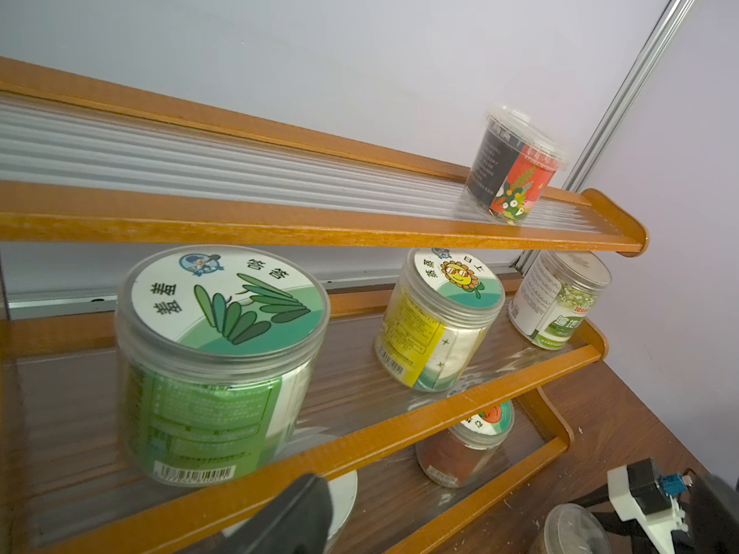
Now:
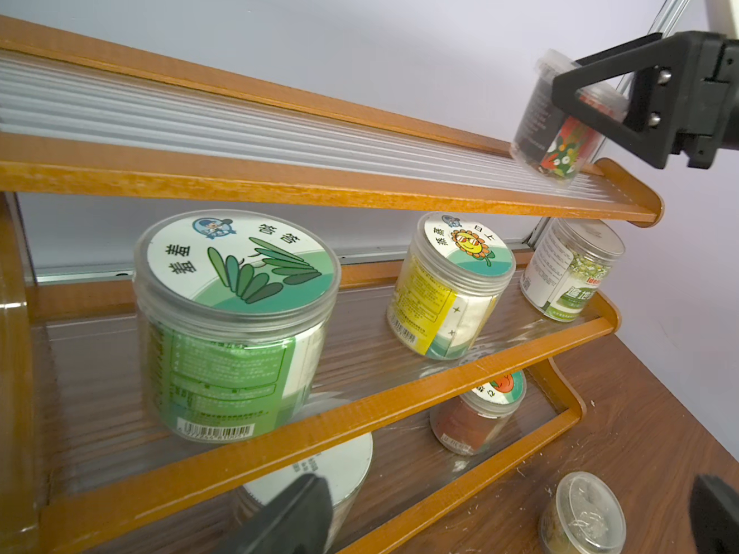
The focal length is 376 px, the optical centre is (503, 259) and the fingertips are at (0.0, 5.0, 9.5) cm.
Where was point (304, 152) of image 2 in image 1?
[296, 190]
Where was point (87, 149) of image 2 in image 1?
[78, 195]
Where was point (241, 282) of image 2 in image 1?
[227, 321]
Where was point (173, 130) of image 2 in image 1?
[165, 171]
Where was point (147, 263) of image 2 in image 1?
[131, 304]
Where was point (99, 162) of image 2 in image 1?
[89, 209]
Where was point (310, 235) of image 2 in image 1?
[299, 270]
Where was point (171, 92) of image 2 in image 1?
[164, 130]
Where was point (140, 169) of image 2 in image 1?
[132, 215]
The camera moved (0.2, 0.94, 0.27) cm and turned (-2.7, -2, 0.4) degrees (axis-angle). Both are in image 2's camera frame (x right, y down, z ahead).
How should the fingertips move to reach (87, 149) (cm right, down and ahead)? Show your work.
In image 1: (78, 195)
Lens distortion: small
Without the rotation = (78, 195) rotated by (2.7, 2, -0.4) degrees = (103, 182)
Parallax in y = 182 - 149 = 33 px
Pixels from centre = 182 - 259 = -77 px
Depth = (focal length * move down - pixels from centre * move ahead) / parallax = (376 * 0.94 - (-77) * 0.27) / 33 = (353.44 - (-20.79)) / 33 = 374.23 / 33 = 11.3 cm
Right of the camera: about -12.5 cm
Down from the camera: about -3.1 cm
Offset = (right, down, depth) - fingertips = (-12.5, -3.1, 11.3) - (0.0, 5.0, 9.5) = (-12.5, -8.1, 1.8) cm
Between the fingers? no
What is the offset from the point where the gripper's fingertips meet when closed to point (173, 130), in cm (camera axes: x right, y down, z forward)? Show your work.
In image 1: (165, 171)
Lens distortion: small, but non-square pixels can throw off triangulation
Depth: about 15.5 cm
Right of the camera: about -13.7 cm
Down from the camera: about -5.0 cm
Offset = (right, down, depth) - fingertips = (-13.7, -5.0, 15.5) - (0.0, 5.0, 9.5) = (-13.7, -10.0, 6.0) cm
Between the fingers? no
